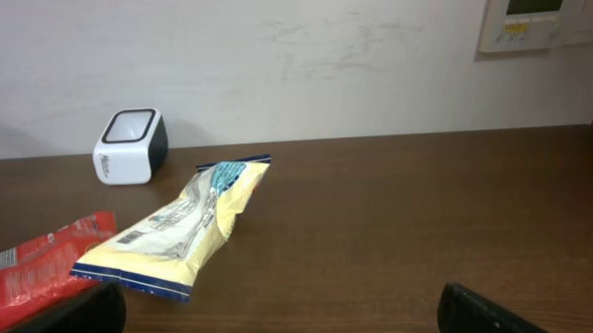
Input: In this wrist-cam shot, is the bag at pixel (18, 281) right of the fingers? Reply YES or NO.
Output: NO.
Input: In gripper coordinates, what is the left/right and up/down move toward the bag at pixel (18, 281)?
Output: Left: 24.7 centimeters, then down: 14.2 centimeters.
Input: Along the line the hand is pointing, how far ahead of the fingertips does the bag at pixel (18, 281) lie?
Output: 16.2 centimeters.
